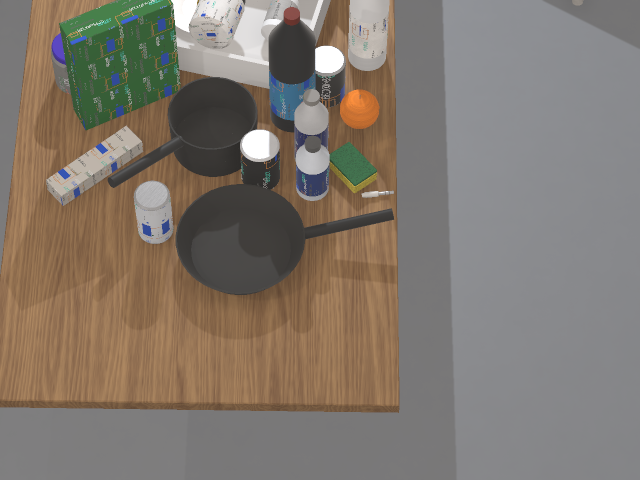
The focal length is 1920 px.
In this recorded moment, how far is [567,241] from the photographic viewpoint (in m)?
4.410

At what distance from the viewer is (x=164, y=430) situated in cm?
414.5

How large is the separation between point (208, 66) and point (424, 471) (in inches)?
39.46

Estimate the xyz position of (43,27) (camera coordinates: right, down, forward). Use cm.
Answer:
(-55.6, -42.7, 385.4)

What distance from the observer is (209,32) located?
3.731m

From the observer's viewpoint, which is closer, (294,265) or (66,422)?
(294,265)

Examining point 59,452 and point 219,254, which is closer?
point 219,254

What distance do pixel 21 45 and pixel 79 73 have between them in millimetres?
1177

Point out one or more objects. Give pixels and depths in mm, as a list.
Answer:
- bottle [312,169]: 3550 mm
- pan [249,237]: 3588 mm

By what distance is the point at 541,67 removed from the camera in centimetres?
467.6

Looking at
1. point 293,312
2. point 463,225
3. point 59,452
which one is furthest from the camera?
point 463,225

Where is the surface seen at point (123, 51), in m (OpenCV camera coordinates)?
(-0.367, -0.352, 3.582)

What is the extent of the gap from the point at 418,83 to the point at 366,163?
1038 mm

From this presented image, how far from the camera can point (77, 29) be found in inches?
138.16

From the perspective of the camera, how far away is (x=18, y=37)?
15.458 ft

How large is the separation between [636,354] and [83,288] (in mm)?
1358

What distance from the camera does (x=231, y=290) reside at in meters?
3.527

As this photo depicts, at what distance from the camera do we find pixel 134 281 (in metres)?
3.540
